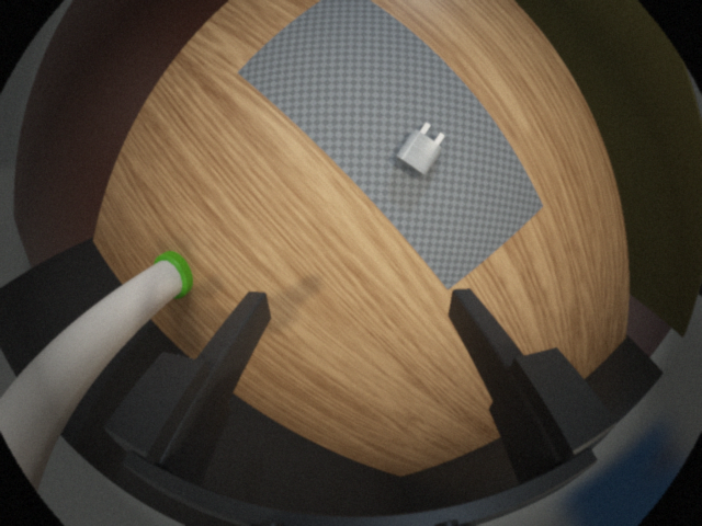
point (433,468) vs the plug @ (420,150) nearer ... The plug @ (420,150).
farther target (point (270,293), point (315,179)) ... Point (270,293).
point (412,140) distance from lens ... 256 millimetres.
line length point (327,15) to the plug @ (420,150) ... 244 millimetres.
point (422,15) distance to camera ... 201 millimetres.
